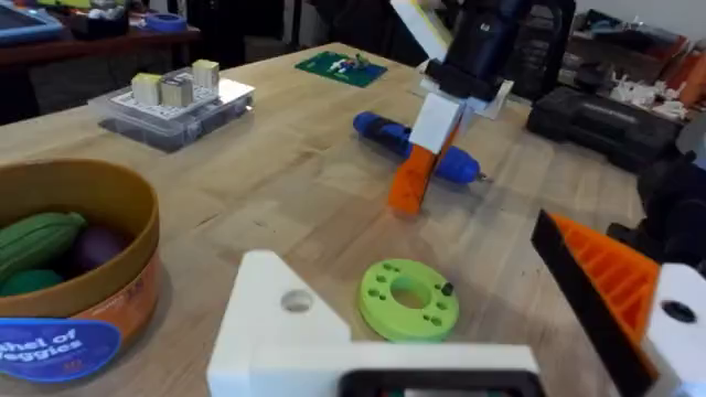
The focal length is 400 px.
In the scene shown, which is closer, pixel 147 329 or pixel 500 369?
pixel 500 369

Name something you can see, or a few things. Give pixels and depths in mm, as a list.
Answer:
- screwdriver [385, 130]: 593 mm

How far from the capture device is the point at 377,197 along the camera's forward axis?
503mm

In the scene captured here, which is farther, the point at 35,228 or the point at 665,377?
the point at 35,228

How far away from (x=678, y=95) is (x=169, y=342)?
164.0 centimetres

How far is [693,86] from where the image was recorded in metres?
1.281

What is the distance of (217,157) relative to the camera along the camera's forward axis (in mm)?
519

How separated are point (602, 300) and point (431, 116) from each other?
0.301 metres

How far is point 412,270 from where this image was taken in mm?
379

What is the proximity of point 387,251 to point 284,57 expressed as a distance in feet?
2.033

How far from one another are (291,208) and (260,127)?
0.670 feet

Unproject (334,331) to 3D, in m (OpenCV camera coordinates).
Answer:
(-0.004, 0.032, 0.101)

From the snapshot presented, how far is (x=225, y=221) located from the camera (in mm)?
422

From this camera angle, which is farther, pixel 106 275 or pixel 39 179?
pixel 39 179

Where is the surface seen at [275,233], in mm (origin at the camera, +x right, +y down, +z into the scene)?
(-78, 32, 419)

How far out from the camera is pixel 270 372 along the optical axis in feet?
0.291

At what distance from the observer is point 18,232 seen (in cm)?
27.3

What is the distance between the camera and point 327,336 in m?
0.100
